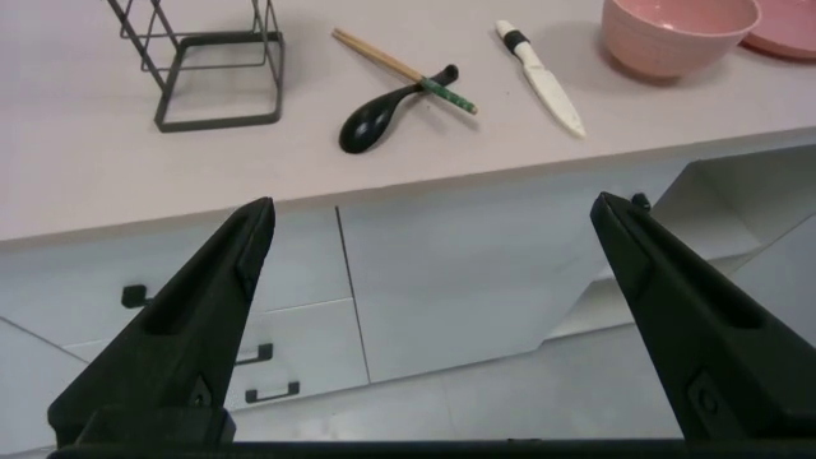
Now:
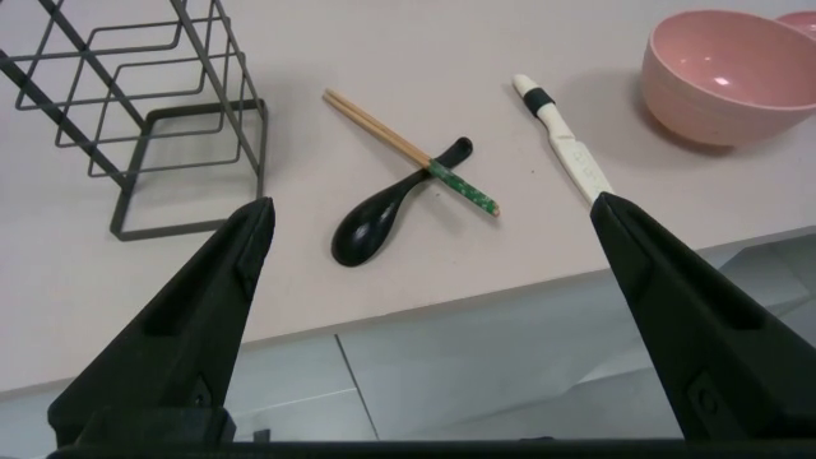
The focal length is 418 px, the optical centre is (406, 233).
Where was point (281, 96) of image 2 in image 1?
[294, 33]
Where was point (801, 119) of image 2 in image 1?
[724, 47]
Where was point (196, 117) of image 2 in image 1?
[222, 46]
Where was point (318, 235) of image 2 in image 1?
[327, 131]
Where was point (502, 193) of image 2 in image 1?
[482, 107]
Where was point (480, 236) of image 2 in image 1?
[461, 135]
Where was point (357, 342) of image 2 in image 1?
[355, 223]
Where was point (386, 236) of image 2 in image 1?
[382, 133]
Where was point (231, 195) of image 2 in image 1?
[255, 102]
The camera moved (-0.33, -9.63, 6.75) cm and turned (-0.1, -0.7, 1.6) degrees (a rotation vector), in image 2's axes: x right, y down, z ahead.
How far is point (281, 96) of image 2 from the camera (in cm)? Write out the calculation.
Same point in image 1: (294, 33)
Lens distortion: small
With the camera's turn undone = (294, 33) rotated by (0.1, 0.7, -1.6) degrees = (294, 36)
Disparity in y = 36 - 96 = -60 px
Pixels from centre = 36 - 233 = -197 px
Depth = (focal length * move down - pixels from centre * move ahead) / disparity = (418 * (-9.63) - (-197) * 6.75) / (-60) = (-4025.34 - (-1329.75)) / (-60) = -2695.59 / (-60) = 44.9 cm
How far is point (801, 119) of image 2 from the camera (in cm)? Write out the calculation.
Same point in image 1: (724, 47)
Lens distortion: small
With the camera's turn undone = (724, 47) rotated by (0.1, 0.7, -1.6) degrees = (727, 35)
Disparity in y = 35 - 119 = -84 px
Pixels from centre = 35 - 233 = -198 px
Depth = (focal length * move down - pixels from centre * move ahead) / disparity = (418 * (-9.63) - (-198) * 6.75) / (-84) = (-4025.34 - (-1336.5)) / (-84) = -2688.84 / (-84) = 32.0 cm
